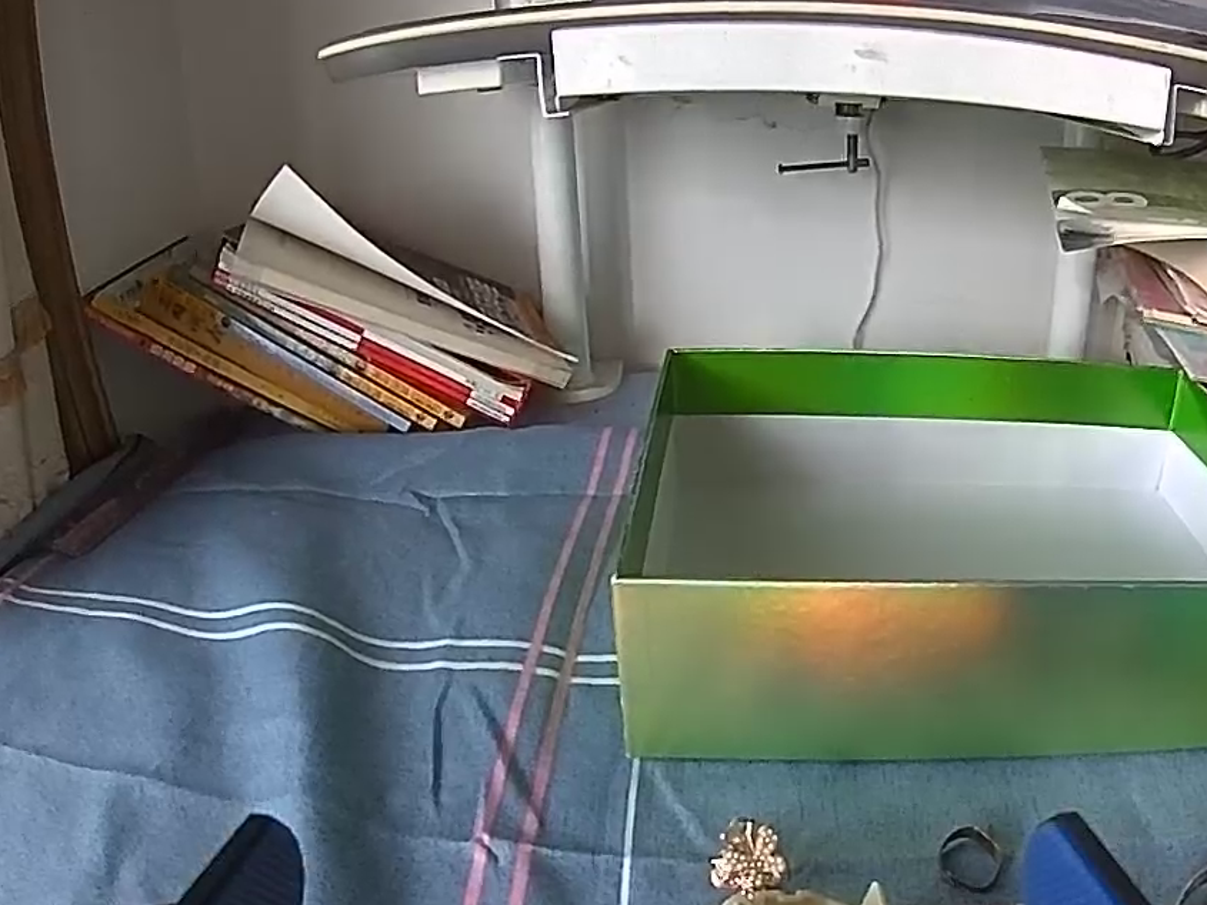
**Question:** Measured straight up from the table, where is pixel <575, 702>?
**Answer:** 0.0 centimeters

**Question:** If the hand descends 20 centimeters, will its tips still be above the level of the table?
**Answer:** No

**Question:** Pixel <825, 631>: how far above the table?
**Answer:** 5.6 centimeters

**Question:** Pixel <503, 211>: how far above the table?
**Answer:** 11.2 centimeters

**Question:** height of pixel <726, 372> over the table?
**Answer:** 6.3 centimeters

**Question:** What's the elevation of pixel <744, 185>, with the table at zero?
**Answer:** 12.4 centimeters

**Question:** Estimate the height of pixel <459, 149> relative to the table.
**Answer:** 16.2 centimeters

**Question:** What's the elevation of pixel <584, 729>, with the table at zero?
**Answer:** 0.0 centimeters

